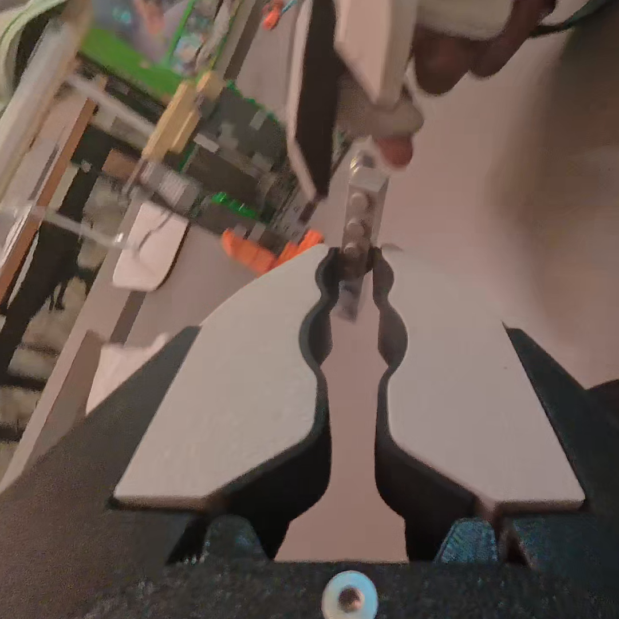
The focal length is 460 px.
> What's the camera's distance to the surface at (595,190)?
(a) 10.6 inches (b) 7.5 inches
b
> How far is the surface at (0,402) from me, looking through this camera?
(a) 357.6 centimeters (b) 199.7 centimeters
a
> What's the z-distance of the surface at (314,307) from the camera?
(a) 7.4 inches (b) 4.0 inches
b
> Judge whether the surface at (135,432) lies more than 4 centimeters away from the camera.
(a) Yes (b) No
a
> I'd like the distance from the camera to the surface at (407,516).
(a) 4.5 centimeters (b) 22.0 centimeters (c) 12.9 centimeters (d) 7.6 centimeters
d
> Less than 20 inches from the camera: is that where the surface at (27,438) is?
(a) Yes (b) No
b
